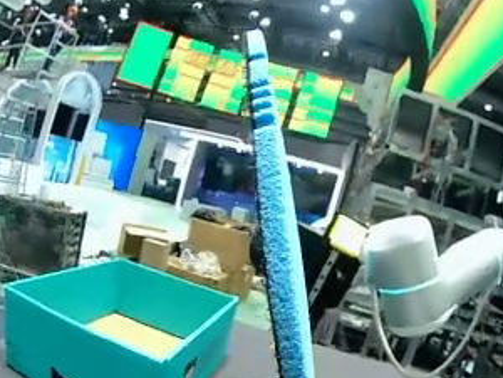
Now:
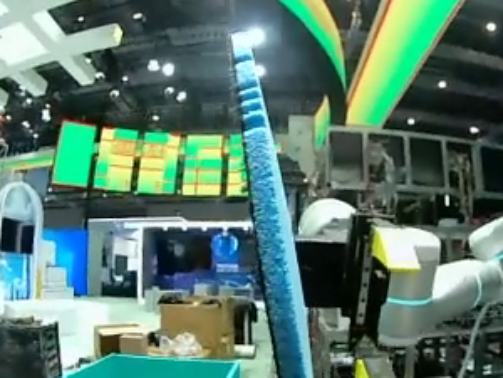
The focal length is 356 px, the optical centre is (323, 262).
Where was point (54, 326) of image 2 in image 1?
[83, 216]
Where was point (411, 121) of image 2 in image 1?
[488, 107]
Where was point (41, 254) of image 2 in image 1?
[90, 143]
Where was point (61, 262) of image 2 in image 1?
[108, 155]
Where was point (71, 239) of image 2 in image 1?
[124, 135]
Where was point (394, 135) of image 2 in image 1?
[465, 116]
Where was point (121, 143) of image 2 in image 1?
[195, 54]
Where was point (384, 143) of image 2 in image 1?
[453, 122]
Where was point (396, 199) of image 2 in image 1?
[450, 179]
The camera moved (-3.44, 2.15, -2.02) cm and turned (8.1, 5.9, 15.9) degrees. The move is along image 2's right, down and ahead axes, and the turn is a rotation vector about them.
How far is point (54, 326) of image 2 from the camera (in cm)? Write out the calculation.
Match in image 1: (83, 216)
Lens distortion: too large to triangulate
Depth: about 210.3 cm
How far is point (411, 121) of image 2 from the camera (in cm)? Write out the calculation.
Match in image 1: (488, 107)
Lens distortion: too large to triangulate
Depth: about 668.4 cm
